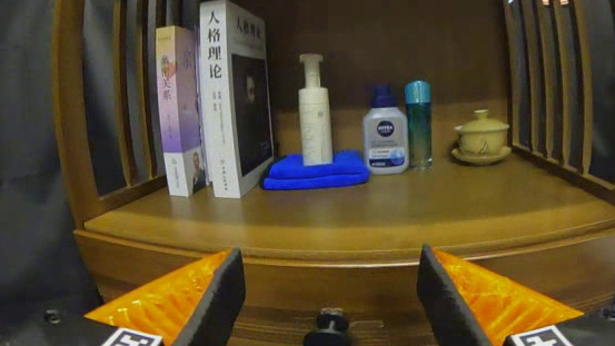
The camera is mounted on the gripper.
Which object, the spot at [41, 47] or the spot at [455, 16], has more distance to the camera?
the spot at [41, 47]
Which object, the spot at [317, 280] or the spot at [375, 18], has more distance to the camera?
the spot at [375, 18]
Which object, the spot at [253, 186] or the spot at [99, 275], has more distance to the camera?
the spot at [253, 186]
If I drew a straight line from the spot at [317, 280] to the spot at [41, 47], how long would it be?
Best guess: 0.932 metres.
depth from camera for the spot at [515, 29]
I'd say 0.482 metres.
Compute the norm of the vector from the spot at [253, 186] to the spot at [99, 275].
Straight line: 0.238 metres.
